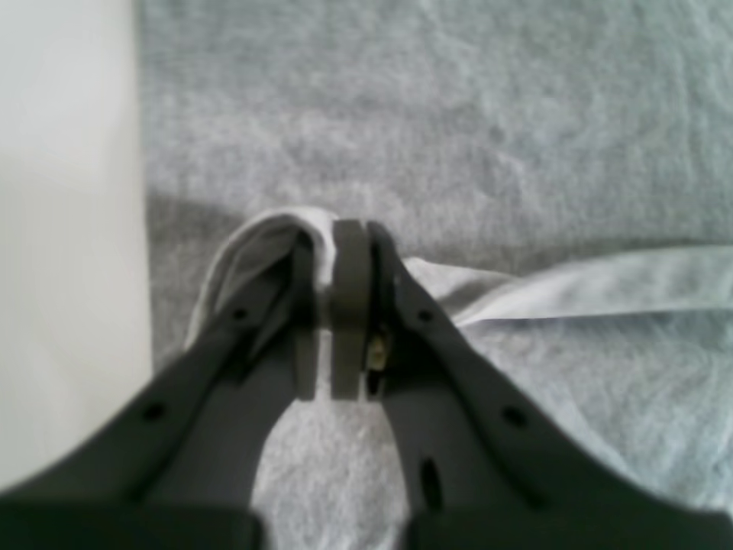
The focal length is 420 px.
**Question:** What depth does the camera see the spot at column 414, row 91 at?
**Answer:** 17.8cm

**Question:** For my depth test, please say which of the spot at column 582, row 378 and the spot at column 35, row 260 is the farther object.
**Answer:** the spot at column 582, row 378

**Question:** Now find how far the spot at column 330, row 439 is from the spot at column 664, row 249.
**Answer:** 17.4cm

